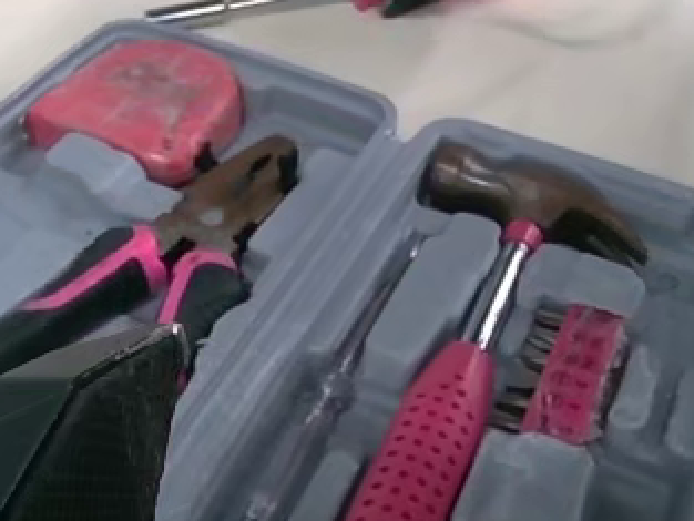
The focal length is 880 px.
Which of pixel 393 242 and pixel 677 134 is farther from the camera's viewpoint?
pixel 677 134

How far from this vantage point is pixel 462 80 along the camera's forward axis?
34.0 centimetres

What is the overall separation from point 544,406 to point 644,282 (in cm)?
5.7

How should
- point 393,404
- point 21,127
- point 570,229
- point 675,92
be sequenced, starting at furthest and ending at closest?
1. point 675,92
2. point 21,127
3. point 570,229
4. point 393,404

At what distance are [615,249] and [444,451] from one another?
0.298 ft

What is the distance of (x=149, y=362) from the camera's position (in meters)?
0.092

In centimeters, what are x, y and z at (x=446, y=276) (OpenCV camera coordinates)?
(2.9, 0.4, 25.2)

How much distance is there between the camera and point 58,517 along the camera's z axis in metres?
0.068

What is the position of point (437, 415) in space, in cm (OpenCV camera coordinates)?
(2.3, 3.8, 21.3)

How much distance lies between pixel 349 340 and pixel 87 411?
166mm

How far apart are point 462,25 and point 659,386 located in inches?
7.70

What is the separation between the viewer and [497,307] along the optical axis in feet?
0.803

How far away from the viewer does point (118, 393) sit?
82 millimetres

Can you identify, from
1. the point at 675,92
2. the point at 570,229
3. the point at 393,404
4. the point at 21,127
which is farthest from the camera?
the point at 675,92

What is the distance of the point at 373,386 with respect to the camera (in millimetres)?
231

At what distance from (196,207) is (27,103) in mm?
77

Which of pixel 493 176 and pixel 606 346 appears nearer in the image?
pixel 606 346

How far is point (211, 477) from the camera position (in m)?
0.204

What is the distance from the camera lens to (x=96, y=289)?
0.243m

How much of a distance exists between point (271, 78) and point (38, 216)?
0.309ft

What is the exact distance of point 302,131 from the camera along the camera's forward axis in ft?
0.981

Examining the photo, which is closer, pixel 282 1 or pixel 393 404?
pixel 393 404

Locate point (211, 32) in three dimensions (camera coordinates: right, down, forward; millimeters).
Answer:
(-55, -93, 361)
